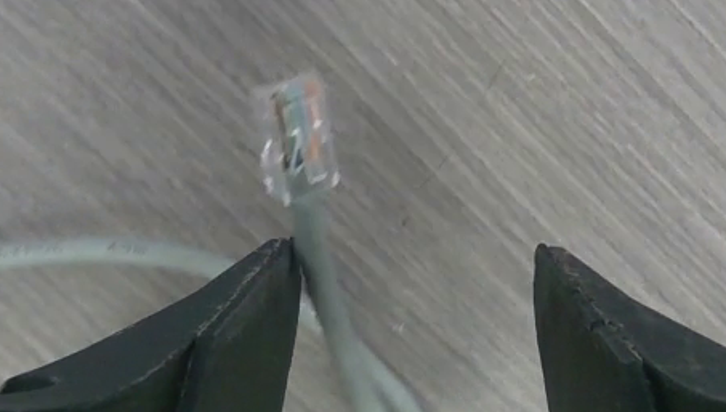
Depth check: which is nearer the camera, the point at [327, 8] or the point at [193, 319]?

The point at [193, 319] is nearer the lens.

How far into the scene is the point at [36, 407], counting from the camera? (in m)

Around 0.064 m.

Guess how far the point at [699, 8] is from the lens. (in m)

The point at [699, 8] sits about 0.218 m away.

Checking: how far is the point at [507, 411] from my camera right now? (in m)

Roughly 0.204 m.

How much distance separates the camera from the point at [523, 310]? (in m)

0.206 m, roughly.

How far is the point at [327, 8] to the point at [36, 407]? (in m)

Somewhere around 0.155 m.

